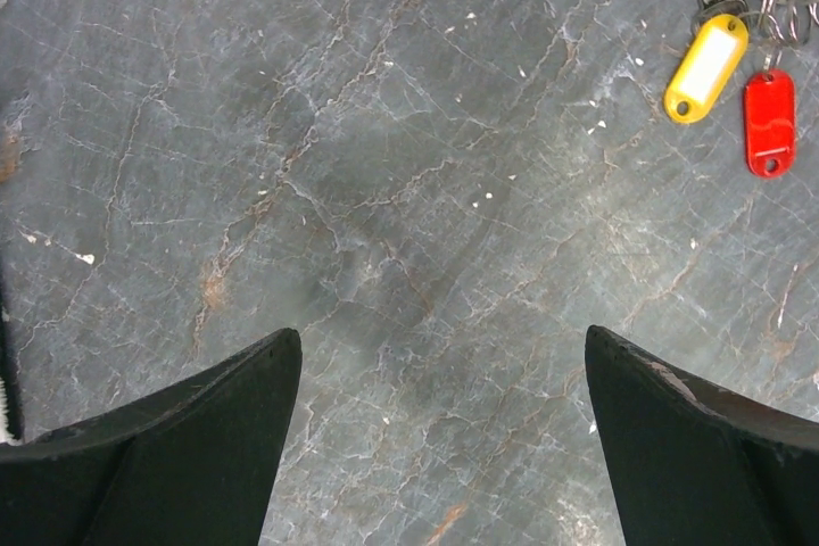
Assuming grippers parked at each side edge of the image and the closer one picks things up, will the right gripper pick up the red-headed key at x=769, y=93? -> Yes
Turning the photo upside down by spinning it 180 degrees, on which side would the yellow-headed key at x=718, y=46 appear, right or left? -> Left
